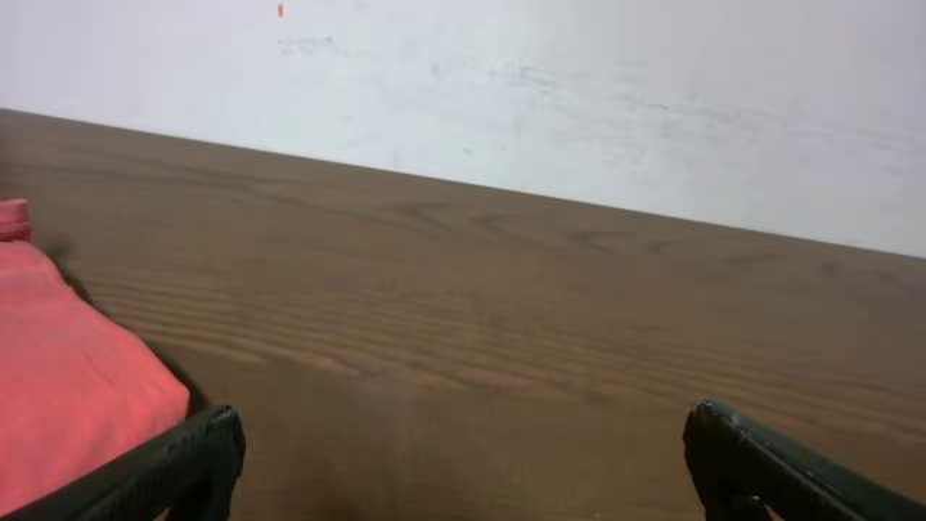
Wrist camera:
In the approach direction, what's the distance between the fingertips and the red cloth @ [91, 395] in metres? 0.094 m
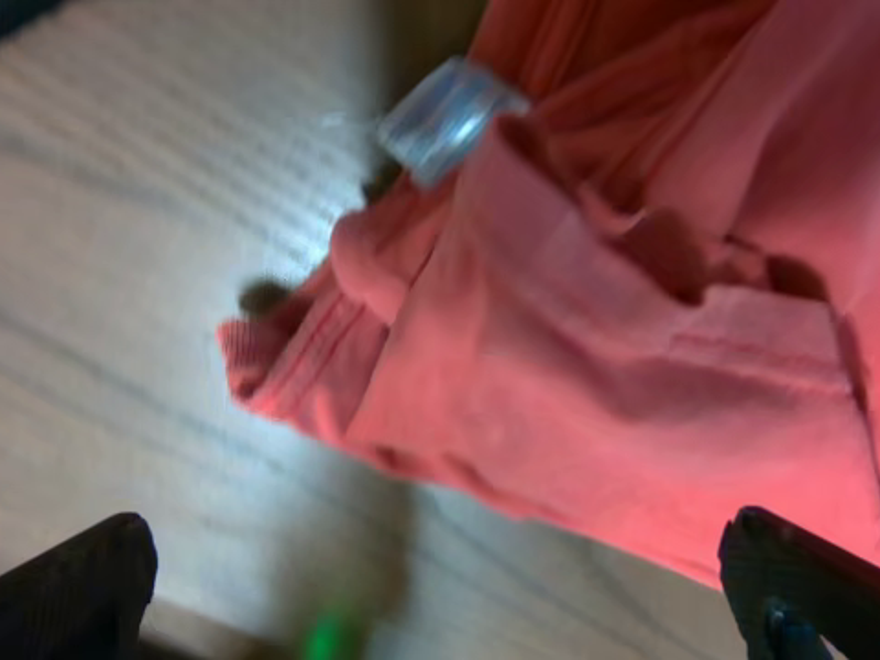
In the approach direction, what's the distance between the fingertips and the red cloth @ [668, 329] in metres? 0.033 m
